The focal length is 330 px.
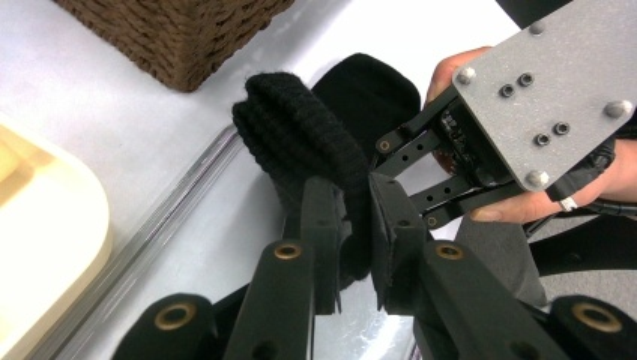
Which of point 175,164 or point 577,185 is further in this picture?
point 175,164

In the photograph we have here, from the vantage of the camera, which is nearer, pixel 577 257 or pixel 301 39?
pixel 301 39

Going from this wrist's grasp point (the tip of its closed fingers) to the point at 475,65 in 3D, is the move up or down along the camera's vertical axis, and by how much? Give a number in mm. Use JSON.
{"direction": "up", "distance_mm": 51}

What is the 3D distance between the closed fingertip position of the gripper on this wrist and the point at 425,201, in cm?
8.2

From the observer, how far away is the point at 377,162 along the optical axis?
0.191 m

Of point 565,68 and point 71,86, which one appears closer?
point 565,68

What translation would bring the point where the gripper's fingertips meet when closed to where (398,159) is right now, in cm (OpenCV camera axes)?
(3.5, -1.9, 6.9)

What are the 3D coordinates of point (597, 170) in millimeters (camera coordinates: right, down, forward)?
(109, -4, 126)

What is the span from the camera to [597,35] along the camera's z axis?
11.0 centimetres

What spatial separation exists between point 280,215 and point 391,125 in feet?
0.319

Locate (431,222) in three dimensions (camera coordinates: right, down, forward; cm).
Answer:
(6.3, 2.4, 18.1)

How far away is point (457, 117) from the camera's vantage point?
0.539 feet

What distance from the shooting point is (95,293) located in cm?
15.8

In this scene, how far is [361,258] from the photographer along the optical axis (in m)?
0.095

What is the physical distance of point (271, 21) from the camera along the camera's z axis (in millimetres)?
247

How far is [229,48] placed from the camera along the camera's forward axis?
21.0 cm

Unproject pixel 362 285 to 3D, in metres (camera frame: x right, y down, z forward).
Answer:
(0.030, 0.072, 0.223)

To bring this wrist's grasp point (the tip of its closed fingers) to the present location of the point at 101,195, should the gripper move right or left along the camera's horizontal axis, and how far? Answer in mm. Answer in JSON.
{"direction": "left", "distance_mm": 81}

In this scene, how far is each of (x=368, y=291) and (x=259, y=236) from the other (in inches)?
3.37

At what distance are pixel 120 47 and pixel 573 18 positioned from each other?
218 millimetres

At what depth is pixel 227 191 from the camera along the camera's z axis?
7.86 inches

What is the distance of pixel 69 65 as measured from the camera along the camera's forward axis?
18.0 centimetres

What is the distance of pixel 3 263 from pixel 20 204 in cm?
2.7

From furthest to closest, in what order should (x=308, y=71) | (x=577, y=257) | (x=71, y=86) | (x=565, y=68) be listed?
(x=577, y=257), (x=308, y=71), (x=71, y=86), (x=565, y=68)

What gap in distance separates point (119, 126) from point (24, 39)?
0.064 metres

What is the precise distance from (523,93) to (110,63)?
8.36 inches

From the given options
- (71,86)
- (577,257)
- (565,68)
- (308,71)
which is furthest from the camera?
(577,257)
